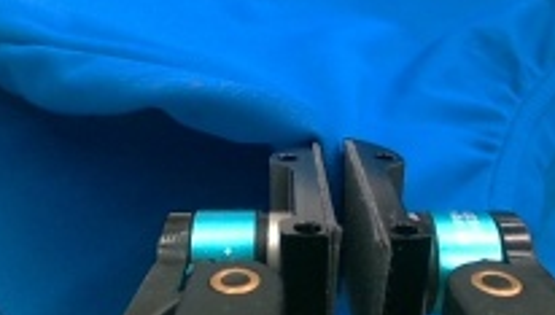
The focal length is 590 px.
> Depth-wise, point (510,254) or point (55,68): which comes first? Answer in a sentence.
Point (510,254) is in front.
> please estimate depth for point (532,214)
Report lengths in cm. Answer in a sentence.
That's 20.9 cm.
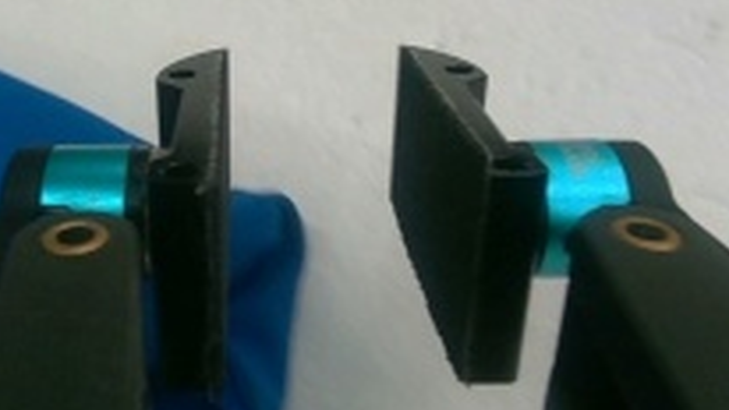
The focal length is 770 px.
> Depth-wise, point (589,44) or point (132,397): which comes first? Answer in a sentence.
Point (132,397) is in front.
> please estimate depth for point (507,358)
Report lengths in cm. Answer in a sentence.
That's 9.1 cm.
